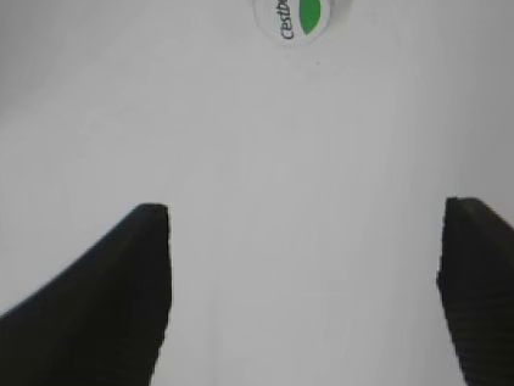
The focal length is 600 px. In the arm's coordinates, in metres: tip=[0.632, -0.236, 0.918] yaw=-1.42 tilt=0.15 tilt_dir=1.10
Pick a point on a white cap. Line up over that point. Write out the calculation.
White cap: at (292, 12)
Going straight down, the gripper lands at: (341, 75)
Error right in the image ≈ -0.019 m
Error up in the image ≈ 0.026 m
Image right, in the arm's axes = (cos(yaw), sin(yaw)) = (cos(-1.42), sin(-1.42)) = (0.150, -0.989)
Image up, in the arm's axes = (-sin(yaw), cos(yaw)) = (0.989, 0.150)
Move = error right · image right + error up · image up = -0.019 · (0.150, -0.989) + 0.026 · (0.989, 0.150) = (0.023, 0.023) m
Target = tip + move = (0.632, -0.236) + (0.023, 0.023) = (0.655, -0.213) m
Distance to move = √(0.023² + 0.023²) = 0.033 m
Lined up before moving (within 0.02 m)? 0.033 ≥ 0.02, so no
